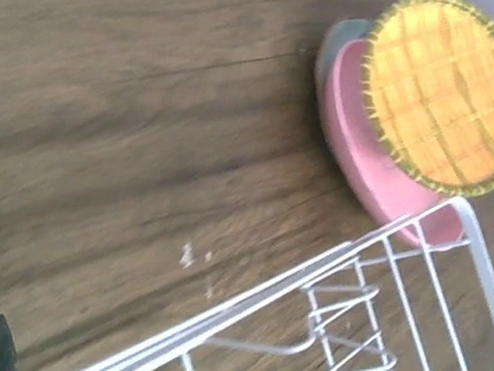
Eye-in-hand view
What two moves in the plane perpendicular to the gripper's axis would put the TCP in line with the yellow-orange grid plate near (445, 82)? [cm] right 15.8, down 7.9
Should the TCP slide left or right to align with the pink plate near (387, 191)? right
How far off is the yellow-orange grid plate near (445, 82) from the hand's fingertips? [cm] 42.4
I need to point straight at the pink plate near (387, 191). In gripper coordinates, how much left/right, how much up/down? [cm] right 10.4, down 15.8
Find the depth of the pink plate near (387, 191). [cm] 46.3
